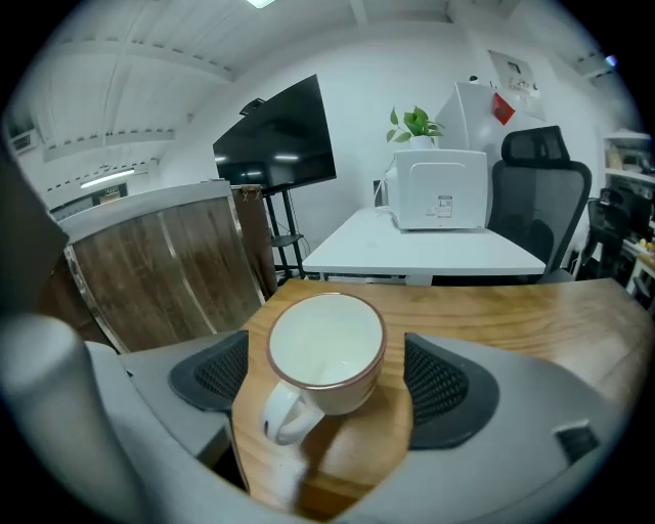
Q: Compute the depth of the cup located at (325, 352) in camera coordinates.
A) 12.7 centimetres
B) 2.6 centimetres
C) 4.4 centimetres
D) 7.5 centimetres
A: D)
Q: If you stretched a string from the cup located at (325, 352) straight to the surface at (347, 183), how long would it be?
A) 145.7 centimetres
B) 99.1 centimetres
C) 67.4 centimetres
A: A)
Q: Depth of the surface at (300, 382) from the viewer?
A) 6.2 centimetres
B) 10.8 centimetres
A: A)
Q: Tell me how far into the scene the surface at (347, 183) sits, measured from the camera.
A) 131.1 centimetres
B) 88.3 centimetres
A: A)
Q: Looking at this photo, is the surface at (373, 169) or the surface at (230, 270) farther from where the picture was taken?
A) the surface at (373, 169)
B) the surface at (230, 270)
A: A)
